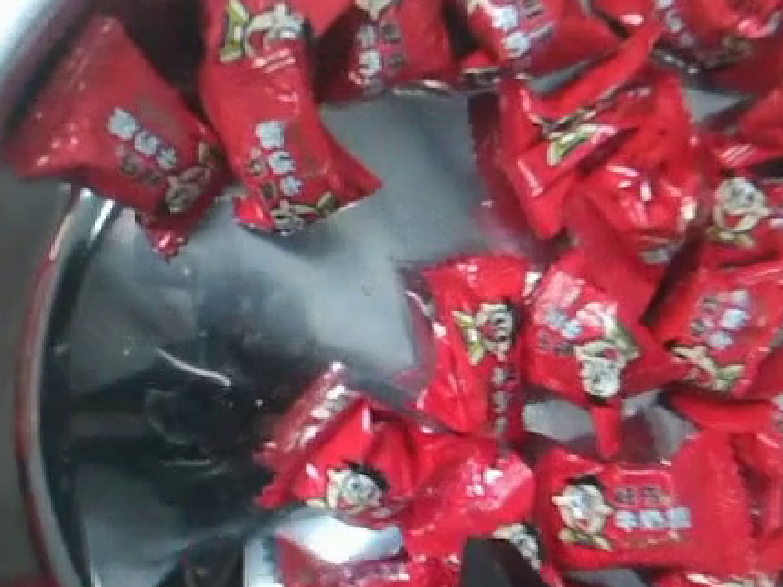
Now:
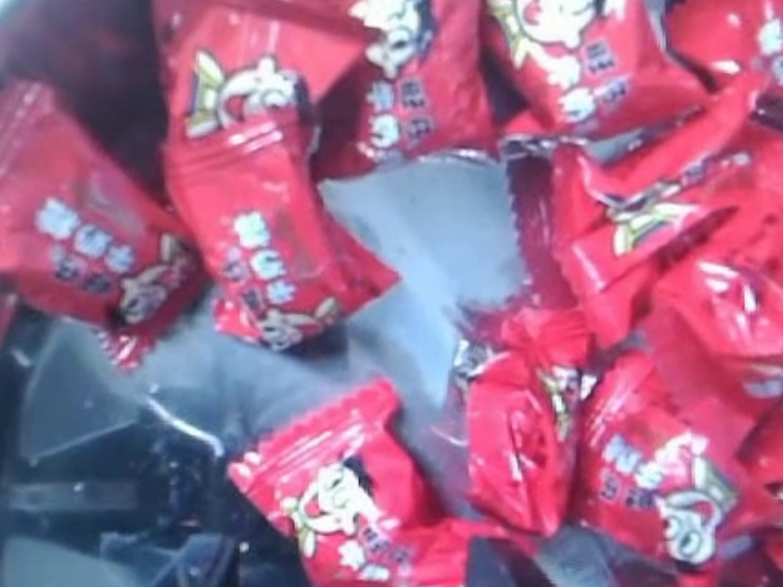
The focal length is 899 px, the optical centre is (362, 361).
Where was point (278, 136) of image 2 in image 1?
[292, 60]
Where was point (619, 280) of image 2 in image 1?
[551, 186]
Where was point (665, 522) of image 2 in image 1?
[580, 364]
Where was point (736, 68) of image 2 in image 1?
[640, 20]
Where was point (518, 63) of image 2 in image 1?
[470, 10]
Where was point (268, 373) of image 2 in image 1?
[275, 262]
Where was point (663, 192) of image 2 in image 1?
[584, 116]
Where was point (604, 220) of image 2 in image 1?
[540, 138]
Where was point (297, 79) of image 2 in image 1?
[303, 19]
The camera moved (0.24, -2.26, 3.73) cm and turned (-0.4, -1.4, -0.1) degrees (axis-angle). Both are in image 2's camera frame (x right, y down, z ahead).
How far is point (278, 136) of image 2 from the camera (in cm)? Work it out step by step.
Same point in image 1: (292, 60)
Lens distortion: small
Without the rotation = (292, 60) rotated by (0.4, 1.4, 0.1) degrees = (314, 53)
Shift in y = 53 - 136 = -83 px
Pixels from centre = 53 - 361 = -308 px
Depth = (focal length * move down - pixels from centre * move ahead) / shift = (899 * (-2.26) - (-308) * 3.73) / (-83) = (-2031.74 - (-1148.84)) / (-83) = -882.9 / (-83) = 10.6 cm
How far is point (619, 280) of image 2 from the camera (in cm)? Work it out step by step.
Same point in image 1: (551, 186)
Lens distortion: small
Without the rotation = (551, 186) rotated by (0.4, 1.4, 0.1) degrees = (575, 179)
Shift in y = 179 - 280 = -101 px
Pixels from centre = 179 - 361 = -182 px
Depth = (focal length * move down - pixels from centre * move ahead) / shift = (899 * (-2.26) - (-182) * 3.73) / (-101) = (-2031.74 - (-678.86)) / (-101) = -1352.88 / (-101) = 13.4 cm
